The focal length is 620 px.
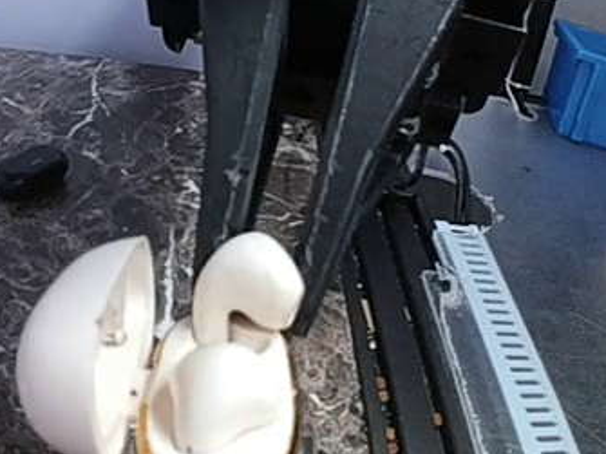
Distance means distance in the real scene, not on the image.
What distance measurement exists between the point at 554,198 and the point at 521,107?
0.23 meters

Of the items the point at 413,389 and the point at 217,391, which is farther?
the point at 413,389

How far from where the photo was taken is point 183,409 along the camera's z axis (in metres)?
0.08

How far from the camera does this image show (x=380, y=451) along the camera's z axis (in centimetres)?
31.0

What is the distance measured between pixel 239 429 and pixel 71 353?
0.02 m

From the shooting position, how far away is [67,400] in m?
0.07

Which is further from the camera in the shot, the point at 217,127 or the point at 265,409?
the point at 217,127

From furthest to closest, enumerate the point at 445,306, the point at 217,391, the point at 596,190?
the point at 596,190 → the point at 445,306 → the point at 217,391

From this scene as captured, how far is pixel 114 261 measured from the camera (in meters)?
0.09

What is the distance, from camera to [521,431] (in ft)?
1.09

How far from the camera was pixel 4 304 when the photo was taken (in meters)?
0.33

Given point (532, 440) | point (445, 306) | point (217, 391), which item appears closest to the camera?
point (217, 391)

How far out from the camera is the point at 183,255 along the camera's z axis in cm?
40.7

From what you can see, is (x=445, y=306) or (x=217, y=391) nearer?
(x=217, y=391)

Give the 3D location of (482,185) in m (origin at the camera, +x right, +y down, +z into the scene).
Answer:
(0.169, -0.036, 0.571)

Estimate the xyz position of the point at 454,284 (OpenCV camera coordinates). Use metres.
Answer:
(0.107, 0.042, 0.430)

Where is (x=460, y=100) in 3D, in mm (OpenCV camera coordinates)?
(45, -35, 169)

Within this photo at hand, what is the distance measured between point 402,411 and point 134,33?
58.7cm

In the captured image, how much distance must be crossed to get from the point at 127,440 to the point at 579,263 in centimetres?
48.6

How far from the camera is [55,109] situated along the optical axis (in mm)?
540

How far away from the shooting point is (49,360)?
0.07m

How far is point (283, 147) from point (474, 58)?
41.3 cm

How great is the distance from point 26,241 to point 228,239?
1.037ft
